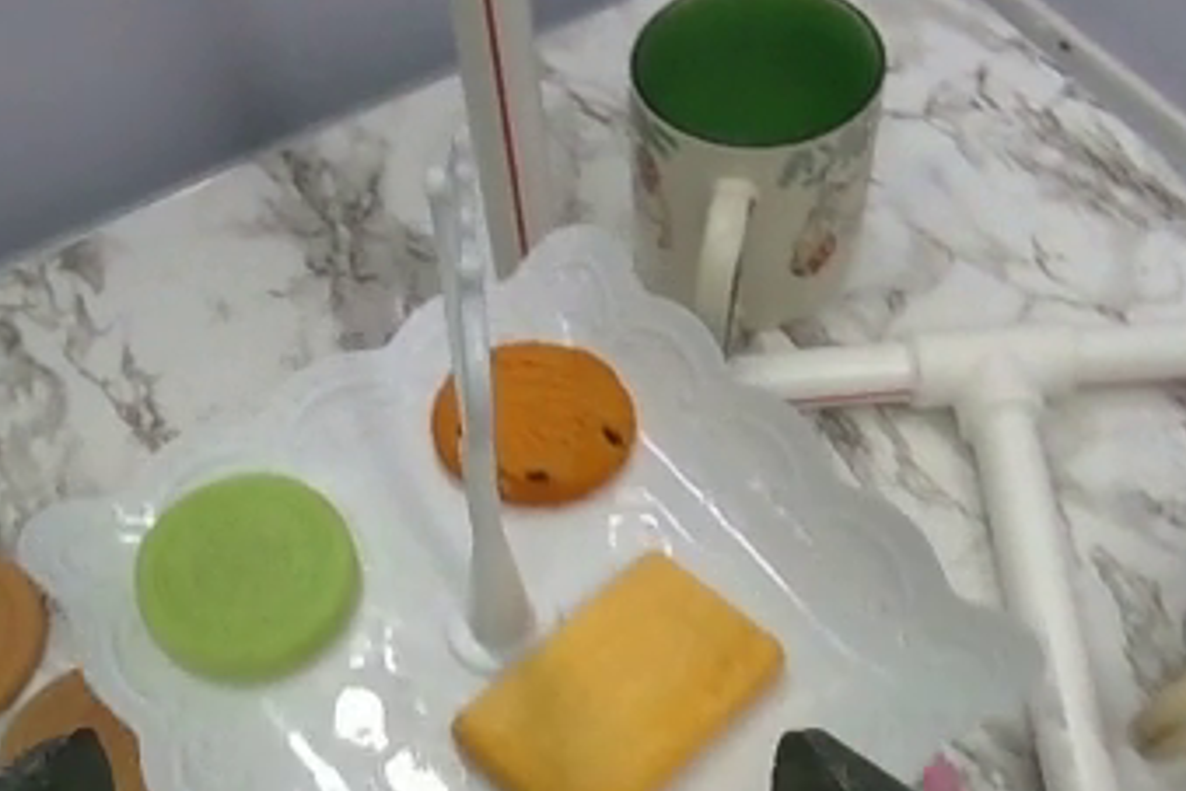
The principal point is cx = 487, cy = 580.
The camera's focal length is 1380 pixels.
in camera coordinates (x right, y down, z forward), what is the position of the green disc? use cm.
(-4.8, -0.1, 27.4)
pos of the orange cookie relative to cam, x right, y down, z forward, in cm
(1.0, -3.3, 29.0)
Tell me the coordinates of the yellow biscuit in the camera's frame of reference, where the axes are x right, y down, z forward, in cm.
(2.5, 2.1, 25.1)
